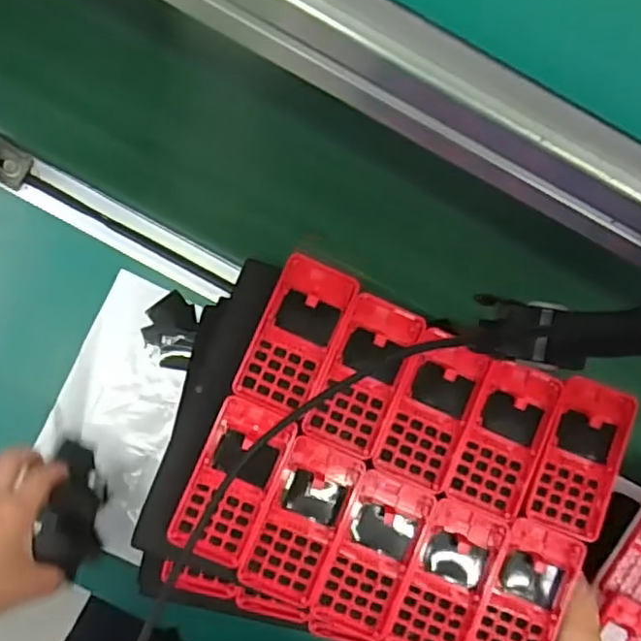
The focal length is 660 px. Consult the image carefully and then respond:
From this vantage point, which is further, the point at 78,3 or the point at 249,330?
the point at 78,3

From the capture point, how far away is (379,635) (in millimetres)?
513

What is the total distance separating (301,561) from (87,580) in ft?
0.60

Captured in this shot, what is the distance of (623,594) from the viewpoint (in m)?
0.60

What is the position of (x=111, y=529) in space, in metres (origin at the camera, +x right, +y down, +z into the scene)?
(-0.175, 0.175, 0.537)

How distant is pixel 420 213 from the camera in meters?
0.71

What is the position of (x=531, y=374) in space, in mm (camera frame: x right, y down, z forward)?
(176, 46, 555)

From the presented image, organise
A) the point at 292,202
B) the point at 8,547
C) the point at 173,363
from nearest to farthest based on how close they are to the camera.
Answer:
1. the point at 8,547
2. the point at 173,363
3. the point at 292,202

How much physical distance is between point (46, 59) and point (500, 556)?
24.82 inches

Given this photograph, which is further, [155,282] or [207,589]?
[155,282]

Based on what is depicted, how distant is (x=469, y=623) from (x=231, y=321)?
11.99 inches

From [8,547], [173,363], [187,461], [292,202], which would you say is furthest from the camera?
[292,202]

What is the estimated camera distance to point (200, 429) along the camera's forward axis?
1.699 ft

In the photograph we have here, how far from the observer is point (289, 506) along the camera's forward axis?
1.702 feet

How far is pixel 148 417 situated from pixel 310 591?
0.23 meters

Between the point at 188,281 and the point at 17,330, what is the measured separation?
175 millimetres

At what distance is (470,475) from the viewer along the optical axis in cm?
53.9

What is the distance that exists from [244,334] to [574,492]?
0.985 feet

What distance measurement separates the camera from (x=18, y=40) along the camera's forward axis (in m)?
0.65

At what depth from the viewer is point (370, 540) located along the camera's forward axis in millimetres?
519

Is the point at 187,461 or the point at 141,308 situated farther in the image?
the point at 141,308

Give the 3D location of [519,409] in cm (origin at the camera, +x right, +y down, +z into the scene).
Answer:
(16.0, 7.2, 53.6)

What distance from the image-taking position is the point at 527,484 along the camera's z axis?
0.53 m
